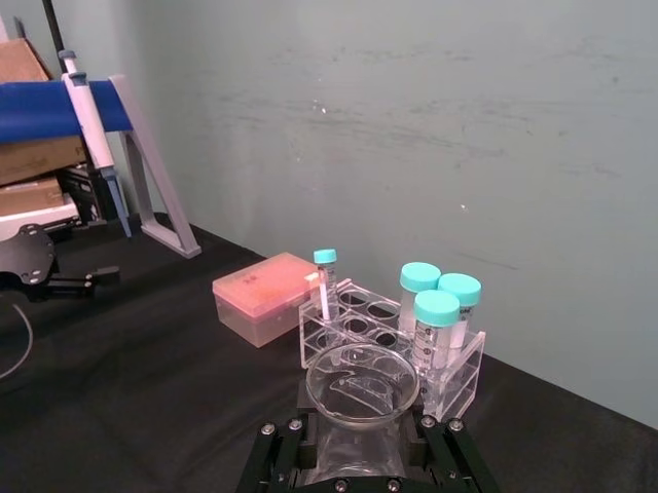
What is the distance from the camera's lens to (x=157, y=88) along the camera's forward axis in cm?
127.7

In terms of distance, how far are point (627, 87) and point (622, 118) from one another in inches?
1.46

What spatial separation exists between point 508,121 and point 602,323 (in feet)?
1.13

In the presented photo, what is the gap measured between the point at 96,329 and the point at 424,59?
631mm

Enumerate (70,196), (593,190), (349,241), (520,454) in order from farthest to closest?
(70,196)
(349,241)
(593,190)
(520,454)

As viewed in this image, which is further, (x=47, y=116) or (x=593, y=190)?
(x=593, y=190)

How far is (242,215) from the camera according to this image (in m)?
1.20

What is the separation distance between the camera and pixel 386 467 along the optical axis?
136mm

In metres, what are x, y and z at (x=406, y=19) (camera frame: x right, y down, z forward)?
(0.129, -0.378, 0.664)

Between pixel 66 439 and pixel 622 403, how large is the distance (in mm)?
760

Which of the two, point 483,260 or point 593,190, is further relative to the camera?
point 483,260

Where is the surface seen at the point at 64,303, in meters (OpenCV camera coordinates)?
(-0.360, 0.077, 0.547)

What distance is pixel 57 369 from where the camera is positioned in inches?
16.89

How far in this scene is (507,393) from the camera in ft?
1.27

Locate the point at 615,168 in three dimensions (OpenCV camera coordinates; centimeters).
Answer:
(38.7, -10.6, 54.1)

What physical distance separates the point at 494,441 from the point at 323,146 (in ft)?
2.25

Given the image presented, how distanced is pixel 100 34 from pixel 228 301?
1.44 metres

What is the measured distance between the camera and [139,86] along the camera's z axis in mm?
1355

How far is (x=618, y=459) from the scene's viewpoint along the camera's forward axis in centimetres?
32.1

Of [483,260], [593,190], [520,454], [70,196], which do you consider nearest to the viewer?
[520,454]

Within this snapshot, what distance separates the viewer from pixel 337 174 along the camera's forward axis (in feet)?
2.91

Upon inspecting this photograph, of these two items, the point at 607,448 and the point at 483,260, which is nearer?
the point at 607,448

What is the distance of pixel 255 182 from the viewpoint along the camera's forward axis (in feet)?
3.59
